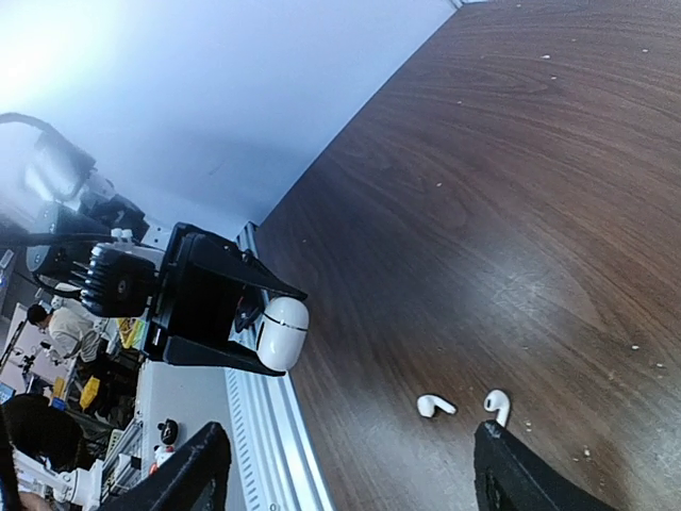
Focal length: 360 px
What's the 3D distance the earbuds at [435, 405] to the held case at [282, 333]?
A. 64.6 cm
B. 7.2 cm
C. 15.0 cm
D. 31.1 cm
C.
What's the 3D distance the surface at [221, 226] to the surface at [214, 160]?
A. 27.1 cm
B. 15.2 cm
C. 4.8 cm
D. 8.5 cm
B.
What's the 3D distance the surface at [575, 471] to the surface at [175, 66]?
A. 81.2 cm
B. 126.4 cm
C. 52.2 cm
A.
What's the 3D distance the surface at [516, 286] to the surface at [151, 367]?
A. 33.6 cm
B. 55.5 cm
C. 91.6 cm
C.
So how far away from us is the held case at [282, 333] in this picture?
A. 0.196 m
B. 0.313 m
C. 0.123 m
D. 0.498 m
A.
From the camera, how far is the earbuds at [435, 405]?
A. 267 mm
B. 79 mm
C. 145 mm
A.
